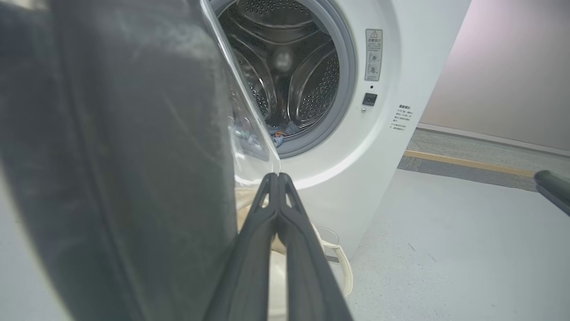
Prompt: how far away is the spot at (468, 161) from the camera in this shot
No need to be exact. Use a full sentence.
Response: In camera coordinates, the spot at (468, 161) has a depth of 113 cm.

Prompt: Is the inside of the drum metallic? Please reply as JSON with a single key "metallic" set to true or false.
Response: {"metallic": true}

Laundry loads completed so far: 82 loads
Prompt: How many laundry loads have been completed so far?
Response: 82 loads

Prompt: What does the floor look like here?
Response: Smooth and pale grey

Prompt: Please tell me the depth of the spot at (524, 159) as seen from the camera. No need to be exact. Use a full sentence.
Response: Measured from the camera, the spot at (524, 159) is 121 cm away.

Prompt: The yellow strip at (467, 163) farther than the spot at (331, 110) by? No need to be exact. Use a full sentence.
Response: In this image, the yellow strip at (467, 163) is behind the spot at (331, 110) by roughly 71 cm.

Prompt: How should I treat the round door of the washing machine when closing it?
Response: Push it shut gently, keeping fabric clear of the seal

